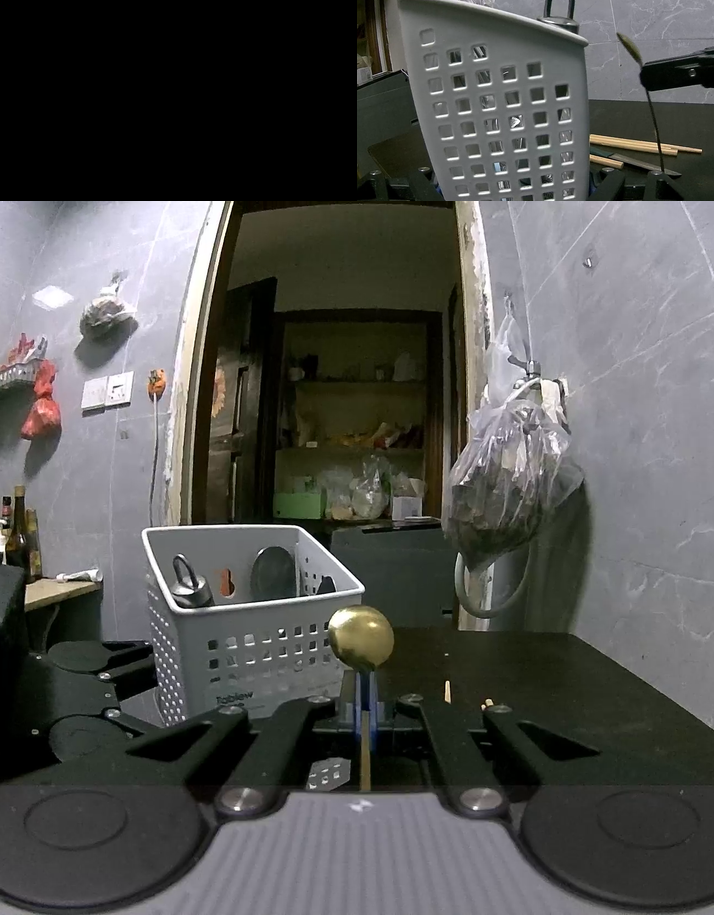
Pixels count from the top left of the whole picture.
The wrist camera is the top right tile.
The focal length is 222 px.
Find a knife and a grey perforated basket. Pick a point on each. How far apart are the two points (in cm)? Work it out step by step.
Knife: at (635, 162), depth ≈ 22.3 cm
Grey perforated basket: at (502, 109), depth ≈ 8.8 cm
Difference in the image plane ≈ 15.7 cm
Depth difference = 22.3 - 8.8 = 13.5 cm
Total distance = √(difference in the image plane² + depth difference²) = √(15.7² + 13.5²) = 20.7 cm
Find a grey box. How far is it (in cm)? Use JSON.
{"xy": [374, 115], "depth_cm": 92.8}
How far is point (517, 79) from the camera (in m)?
0.085
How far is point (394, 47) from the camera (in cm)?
145.6
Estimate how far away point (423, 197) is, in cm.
7.3
